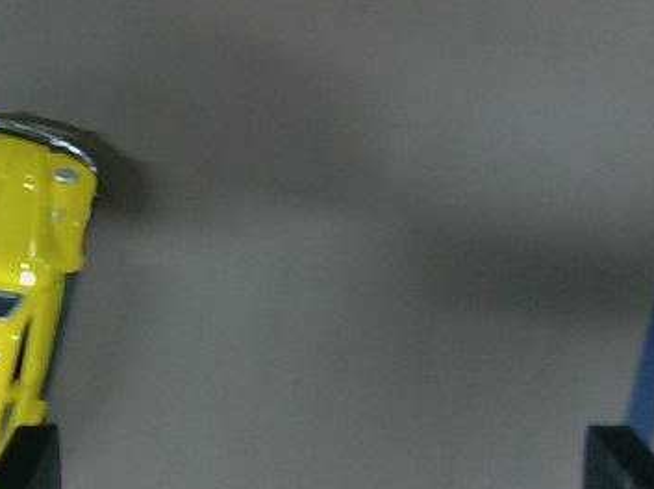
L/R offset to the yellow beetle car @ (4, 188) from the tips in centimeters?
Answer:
7.5 left
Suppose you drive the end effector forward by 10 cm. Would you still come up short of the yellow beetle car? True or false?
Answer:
False
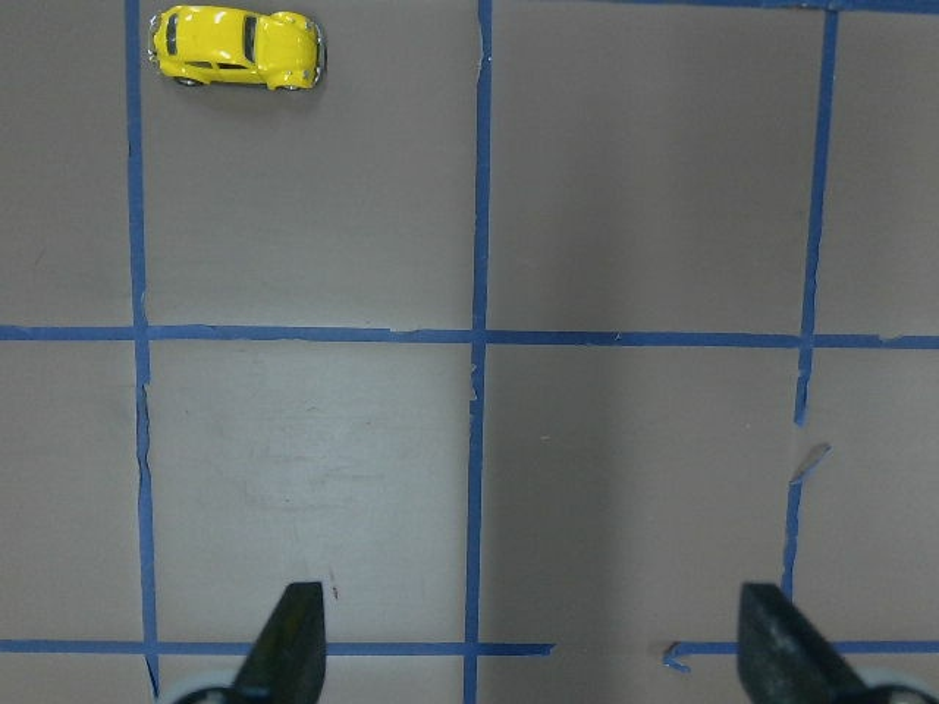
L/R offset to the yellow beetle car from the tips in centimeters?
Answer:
18.8 left
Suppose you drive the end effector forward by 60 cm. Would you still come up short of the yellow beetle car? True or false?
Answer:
False
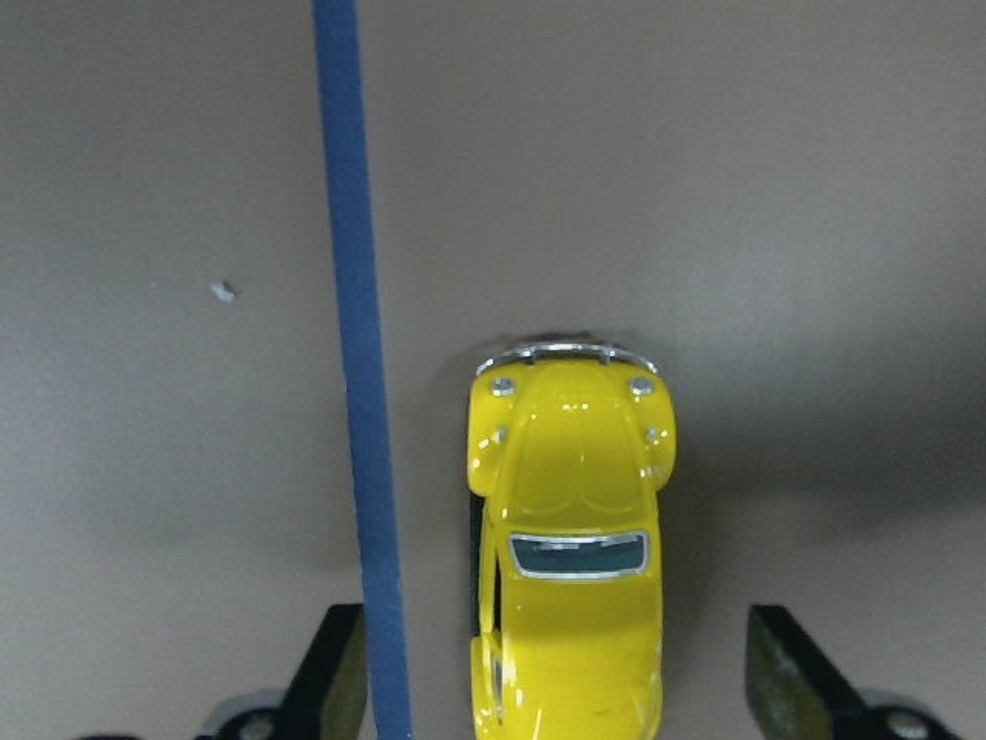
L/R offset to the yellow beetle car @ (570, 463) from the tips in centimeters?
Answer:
0.3 right
